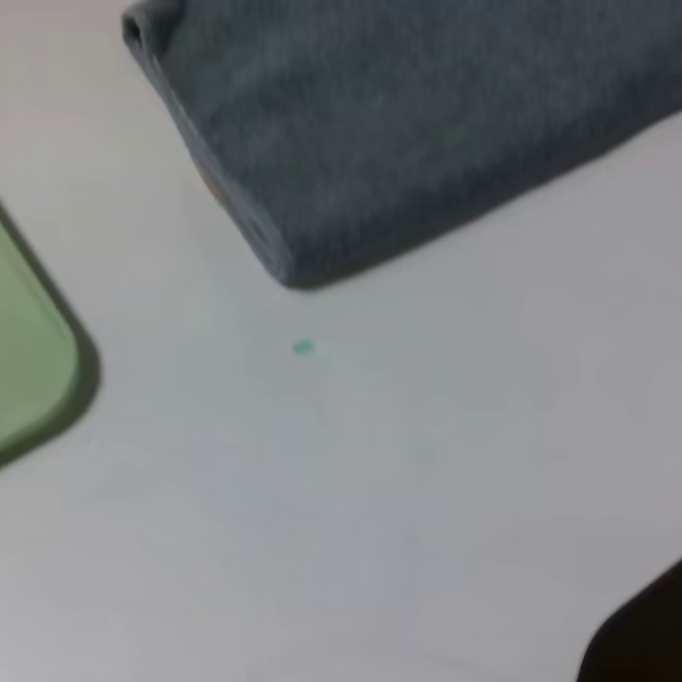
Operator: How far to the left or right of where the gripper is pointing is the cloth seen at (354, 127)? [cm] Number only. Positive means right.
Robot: 1.2
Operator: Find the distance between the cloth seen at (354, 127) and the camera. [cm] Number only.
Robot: 45.5
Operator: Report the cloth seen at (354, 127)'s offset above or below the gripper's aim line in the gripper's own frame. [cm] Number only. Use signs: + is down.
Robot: -1.1
